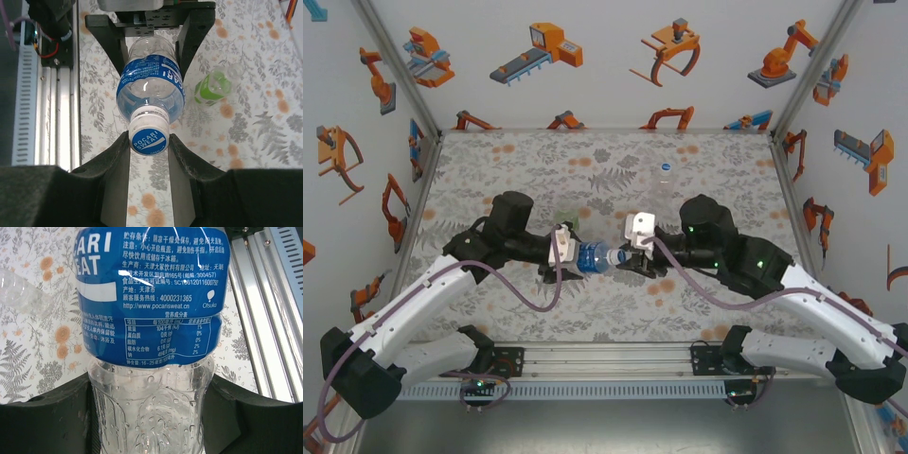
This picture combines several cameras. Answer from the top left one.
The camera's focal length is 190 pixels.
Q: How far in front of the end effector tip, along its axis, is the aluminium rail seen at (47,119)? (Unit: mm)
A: 172 millimetres forward.
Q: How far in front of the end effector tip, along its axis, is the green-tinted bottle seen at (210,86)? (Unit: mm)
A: 221 millimetres forward.
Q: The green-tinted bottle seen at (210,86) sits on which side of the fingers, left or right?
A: The answer is right.
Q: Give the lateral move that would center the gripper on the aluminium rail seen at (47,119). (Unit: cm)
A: It comes to 23.2 centimetres left.
